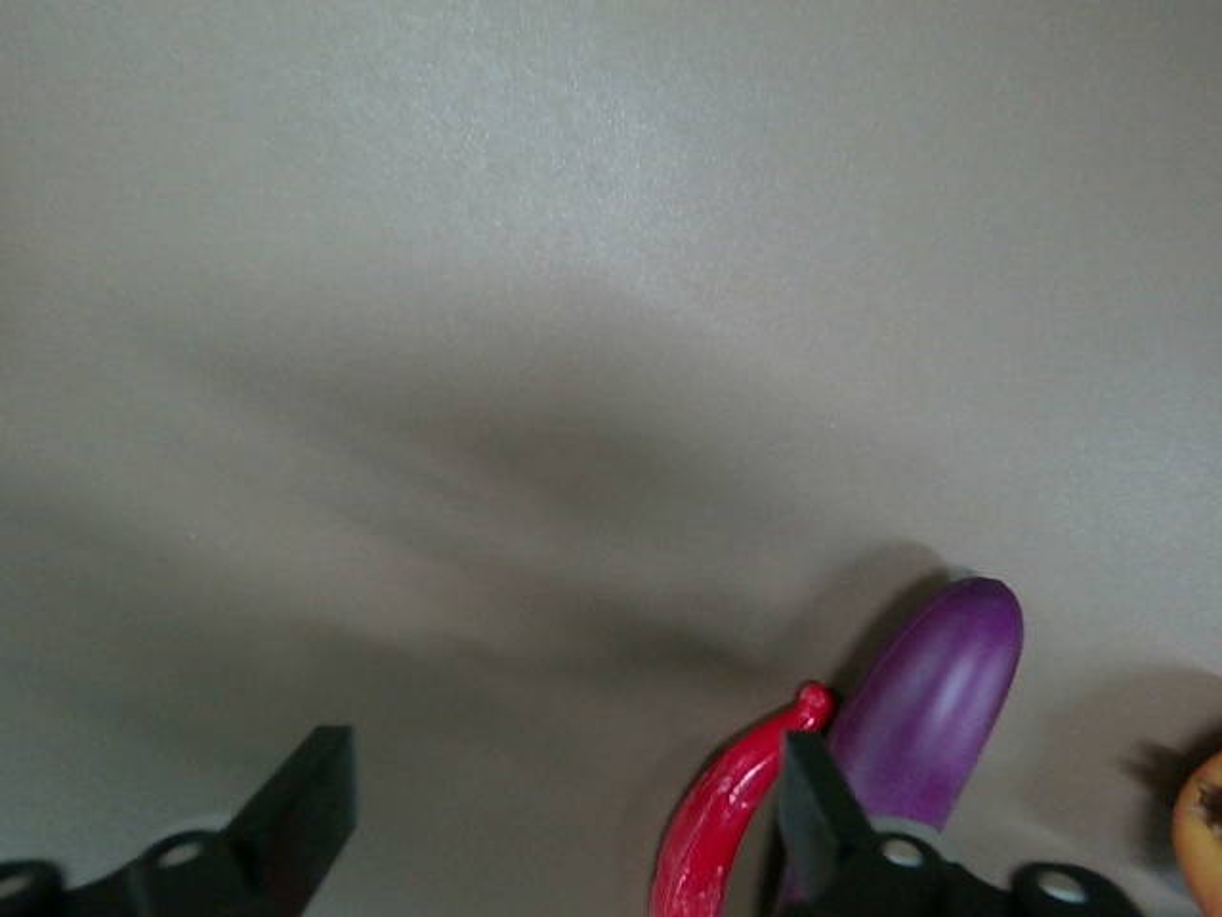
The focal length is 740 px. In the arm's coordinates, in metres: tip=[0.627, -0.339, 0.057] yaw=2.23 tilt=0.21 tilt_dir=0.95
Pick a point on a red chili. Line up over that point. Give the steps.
Red chili: pixel (715, 812)
Where the gripper would land: (569, 604)
Error right in the picture ≈ 0.043 m
Error up in the picture ≈ -0.064 m
Picture right, in the arm's axes = (cos(yaw), sin(yaw)) = (cos(2.23), sin(2.23)) = (-0.612, 0.790)
Picture up, in the arm's axes = (-sin(yaw), cos(yaw)) = (-0.790, -0.612)
Move = error right × picture right + error up × picture up = 0.043 × (-0.612, 0.790) + (-0.064) × (-0.790, -0.612) = (0.024, 0.073) m
Goal = tip + move = (0.627, -0.339) + (0.024, 0.073) = (0.651, -0.266) m
Length of the move = √(0.024² + 0.073²) = 0.077 m
Lined up before moving (within 0.02 m)? 0.077 ≥ 0.02, so no
